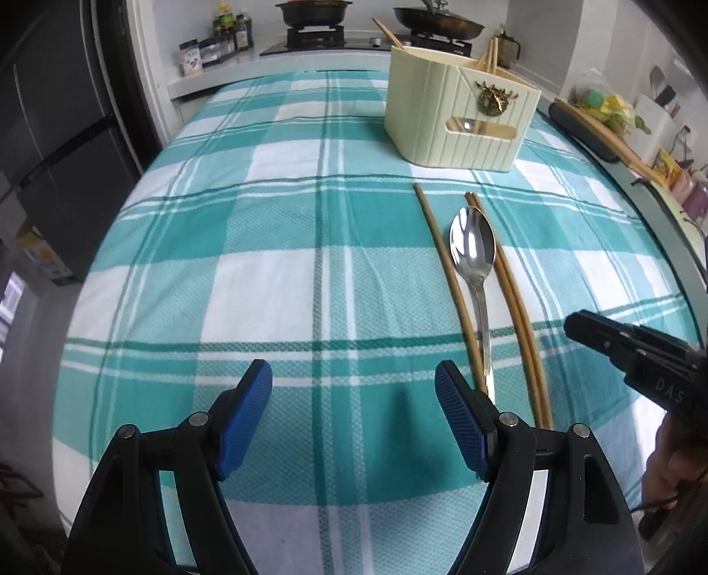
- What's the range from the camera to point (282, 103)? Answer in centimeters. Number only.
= 38.4
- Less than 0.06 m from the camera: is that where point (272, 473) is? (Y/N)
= N
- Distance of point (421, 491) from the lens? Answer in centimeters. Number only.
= 11.7
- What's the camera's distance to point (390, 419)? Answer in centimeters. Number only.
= 14.1
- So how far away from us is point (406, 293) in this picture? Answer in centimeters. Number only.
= 18.6
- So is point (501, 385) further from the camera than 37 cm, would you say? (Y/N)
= N
